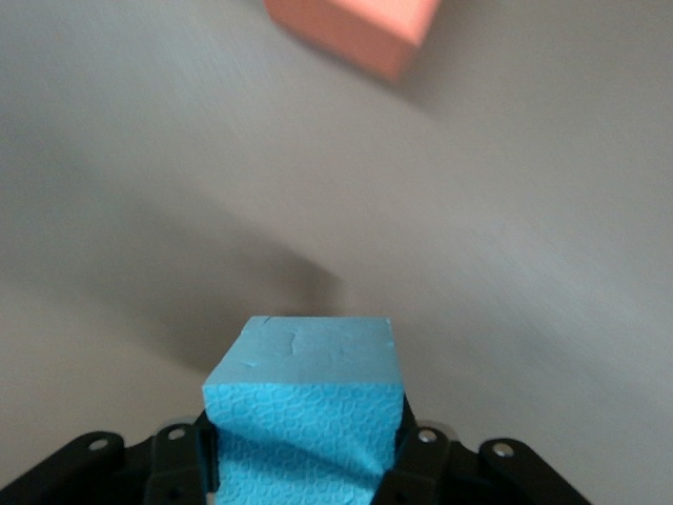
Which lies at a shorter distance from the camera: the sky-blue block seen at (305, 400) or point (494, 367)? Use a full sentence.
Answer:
Looking at the sky-blue block seen at (305, 400) and point (494, 367), what sits nearer the lens is the sky-blue block seen at (305, 400).
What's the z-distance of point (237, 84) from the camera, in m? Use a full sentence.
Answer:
From where the picture was taken, point (237, 84) is about 0.191 m away.
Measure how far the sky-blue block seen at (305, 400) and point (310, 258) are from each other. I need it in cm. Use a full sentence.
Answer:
In the real scene, the sky-blue block seen at (305, 400) and point (310, 258) are separated by 10.2 cm, point to point.
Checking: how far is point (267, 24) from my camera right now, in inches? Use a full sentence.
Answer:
Relative to the camera, point (267, 24) sits at a depth of 7.4 in.
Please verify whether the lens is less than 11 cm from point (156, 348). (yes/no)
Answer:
no
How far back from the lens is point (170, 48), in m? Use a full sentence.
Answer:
The distance between the lens and point (170, 48) is 0.187 m.
